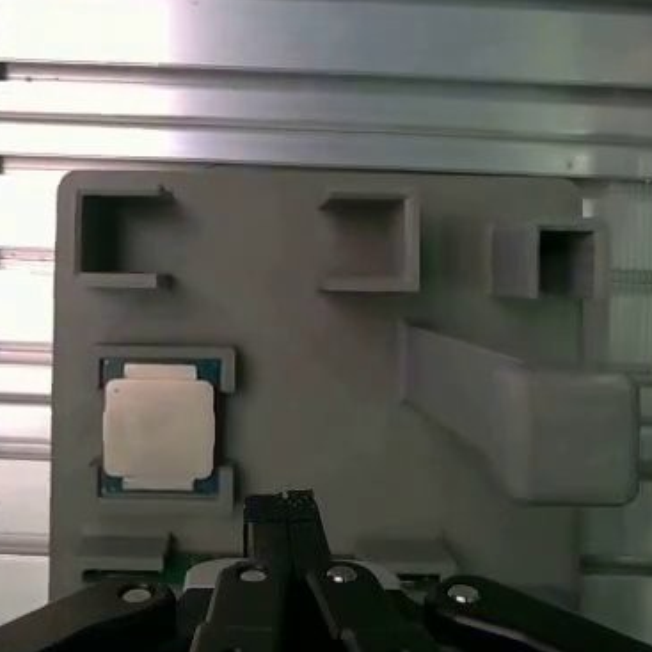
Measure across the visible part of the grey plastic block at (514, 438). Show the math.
Physical size ≈ 2.7 cm
Opposite edges: (503, 488), (531, 368)
Size in the image = √((531 − 503)² + (488 − 368)²) = 123 px
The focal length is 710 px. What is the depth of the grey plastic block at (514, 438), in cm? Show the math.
Distance = focal length × physical size ÷ size in the image = 710 × 2.7 ÷ 123 = 15.6 cm
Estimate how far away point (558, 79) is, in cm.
30.0
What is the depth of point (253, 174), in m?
0.293
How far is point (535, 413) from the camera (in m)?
0.151
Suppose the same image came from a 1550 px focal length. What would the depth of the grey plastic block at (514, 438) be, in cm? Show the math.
Distance = focal length × physical size ÷ size in the image = 1550 × 2.7 ÷ 123 = 34.0 cm
